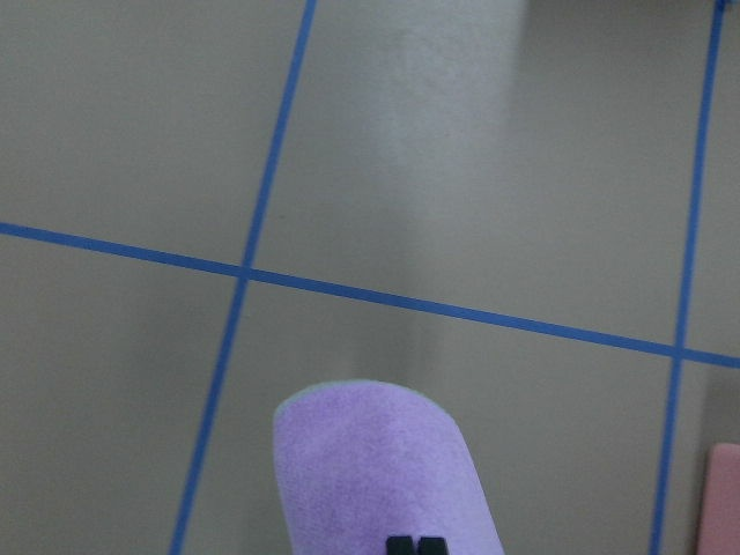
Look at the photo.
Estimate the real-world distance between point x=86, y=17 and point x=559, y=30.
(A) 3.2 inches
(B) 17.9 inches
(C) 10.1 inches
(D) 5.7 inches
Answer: (B)
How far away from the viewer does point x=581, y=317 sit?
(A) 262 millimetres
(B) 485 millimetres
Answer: (B)
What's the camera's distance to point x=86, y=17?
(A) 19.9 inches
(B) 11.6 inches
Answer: (A)
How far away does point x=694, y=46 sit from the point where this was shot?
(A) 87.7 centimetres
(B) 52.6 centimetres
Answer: (B)
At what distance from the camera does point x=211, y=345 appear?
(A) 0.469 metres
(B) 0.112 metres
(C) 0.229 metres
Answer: (A)
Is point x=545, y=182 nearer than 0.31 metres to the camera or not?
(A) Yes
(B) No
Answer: (B)
